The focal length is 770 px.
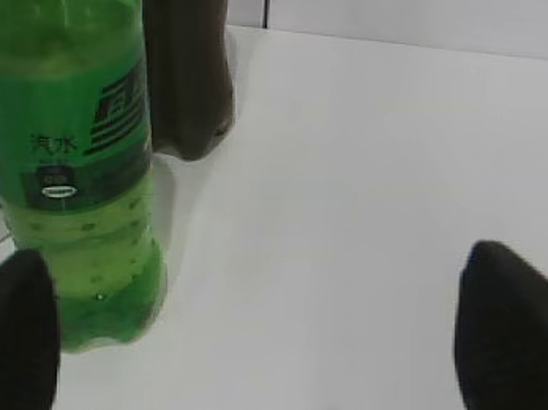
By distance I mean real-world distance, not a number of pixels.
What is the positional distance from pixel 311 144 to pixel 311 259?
0.251 feet

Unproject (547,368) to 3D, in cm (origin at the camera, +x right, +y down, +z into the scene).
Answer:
(3.1, 1.9, 9.1)

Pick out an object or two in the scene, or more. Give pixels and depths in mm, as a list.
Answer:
- green soda bottle (54, 112): 208 mm

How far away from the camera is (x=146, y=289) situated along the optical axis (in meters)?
0.292

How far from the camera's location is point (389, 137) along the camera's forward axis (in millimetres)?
393

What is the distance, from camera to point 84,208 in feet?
0.773

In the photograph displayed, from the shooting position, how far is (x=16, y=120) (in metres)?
0.209

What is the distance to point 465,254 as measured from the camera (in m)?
0.339

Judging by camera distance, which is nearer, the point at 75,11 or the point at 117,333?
the point at 75,11

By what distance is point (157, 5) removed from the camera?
31.9 centimetres

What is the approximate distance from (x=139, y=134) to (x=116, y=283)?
0.063m

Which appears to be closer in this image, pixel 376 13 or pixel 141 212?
pixel 141 212

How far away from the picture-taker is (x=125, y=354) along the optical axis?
0.985ft

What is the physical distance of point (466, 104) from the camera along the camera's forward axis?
41.5cm

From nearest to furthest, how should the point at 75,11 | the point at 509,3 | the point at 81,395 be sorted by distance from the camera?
the point at 75,11 → the point at 81,395 → the point at 509,3

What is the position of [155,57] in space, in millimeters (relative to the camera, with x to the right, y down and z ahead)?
(-53, -66, 340)

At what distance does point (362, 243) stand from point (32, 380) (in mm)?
244

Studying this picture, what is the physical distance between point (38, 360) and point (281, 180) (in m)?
0.263
